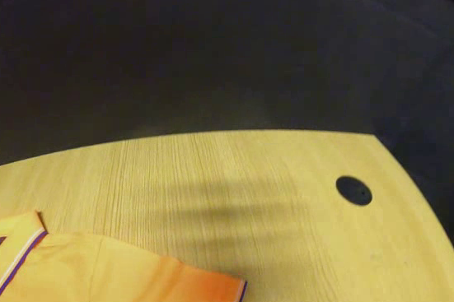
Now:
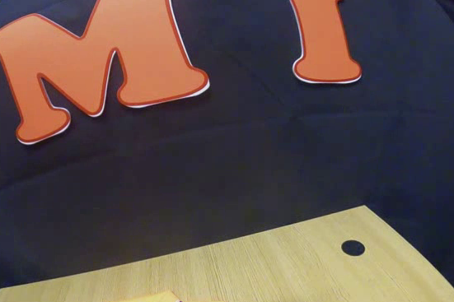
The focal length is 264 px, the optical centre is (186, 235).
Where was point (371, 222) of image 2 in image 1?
[383, 162]
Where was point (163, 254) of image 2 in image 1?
[57, 153]
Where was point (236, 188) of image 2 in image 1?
[176, 51]
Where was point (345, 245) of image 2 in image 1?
[342, 183]
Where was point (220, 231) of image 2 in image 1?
[141, 122]
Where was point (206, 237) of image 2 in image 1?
[119, 130]
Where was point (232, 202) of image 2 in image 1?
[166, 76]
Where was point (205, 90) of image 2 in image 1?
out of view
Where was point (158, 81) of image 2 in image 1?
out of view
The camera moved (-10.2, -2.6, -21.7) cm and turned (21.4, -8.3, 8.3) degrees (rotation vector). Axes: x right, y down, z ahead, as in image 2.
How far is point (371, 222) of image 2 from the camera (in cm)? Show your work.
Same point in image 1: (383, 162)
Lens distortion: too large to triangulate
Depth by eye ~ 51.3 cm
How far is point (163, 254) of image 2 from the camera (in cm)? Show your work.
Same point in image 1: (57, 153)
Lens distortion: too large to triangulate
Depth by eye ~ 63.3 cm
